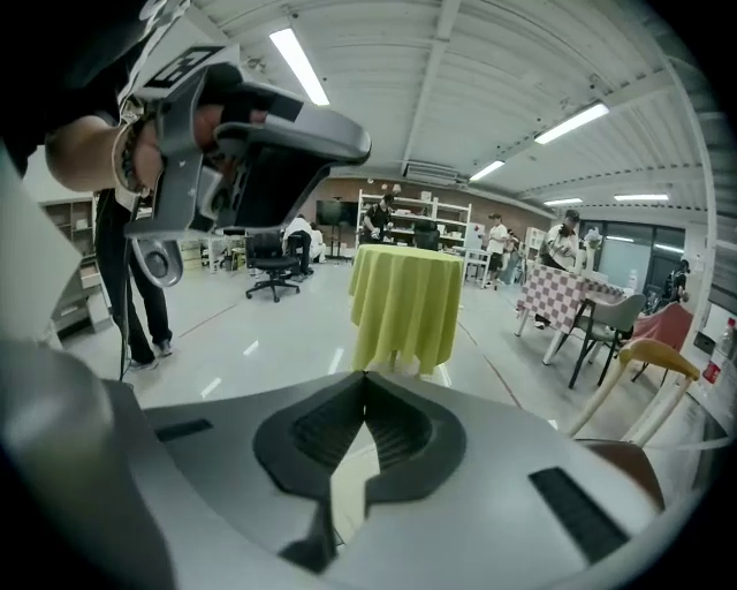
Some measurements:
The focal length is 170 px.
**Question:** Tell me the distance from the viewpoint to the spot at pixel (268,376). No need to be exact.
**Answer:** 86 cm

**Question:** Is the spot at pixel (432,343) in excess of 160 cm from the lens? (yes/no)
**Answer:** no

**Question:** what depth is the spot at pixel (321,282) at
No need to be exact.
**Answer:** 270 cm

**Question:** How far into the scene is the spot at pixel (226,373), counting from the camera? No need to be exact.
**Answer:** 80 cm

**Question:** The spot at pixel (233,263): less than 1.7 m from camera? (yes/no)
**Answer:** no

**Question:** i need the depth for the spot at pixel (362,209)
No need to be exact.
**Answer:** 449 cm

